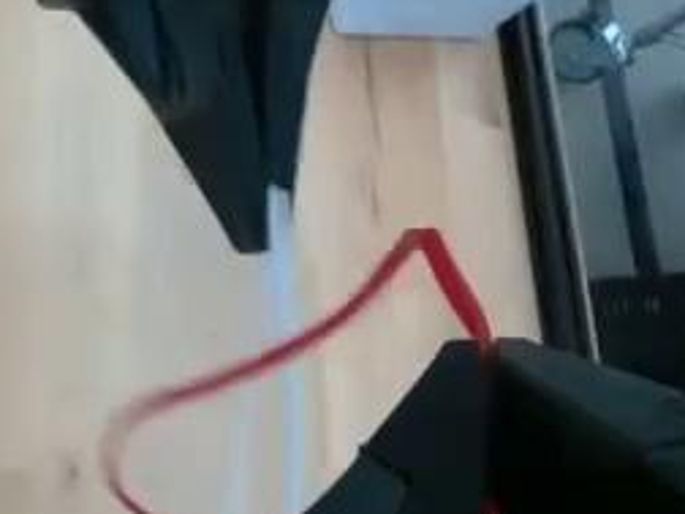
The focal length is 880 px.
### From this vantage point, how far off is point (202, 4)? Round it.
19 cm

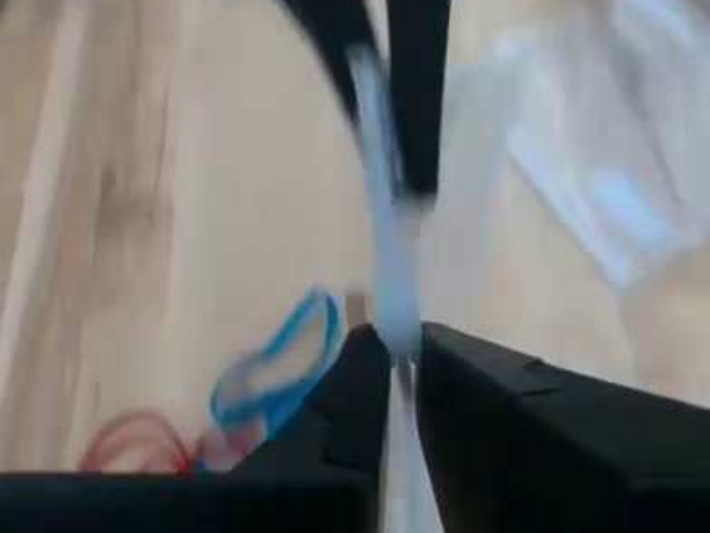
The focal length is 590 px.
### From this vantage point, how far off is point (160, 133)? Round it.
34 cm

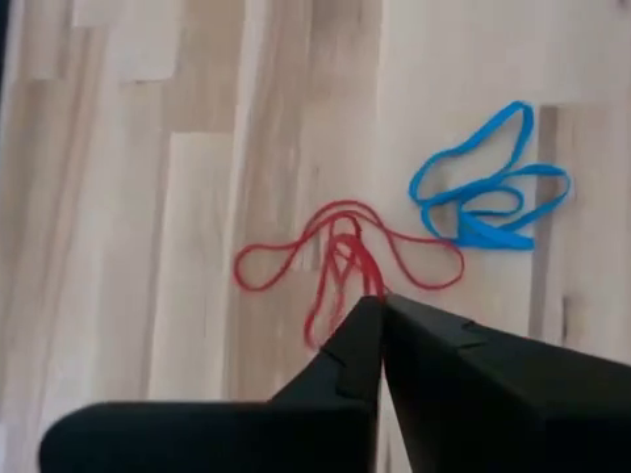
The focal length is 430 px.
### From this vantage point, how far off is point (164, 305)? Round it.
27 cm

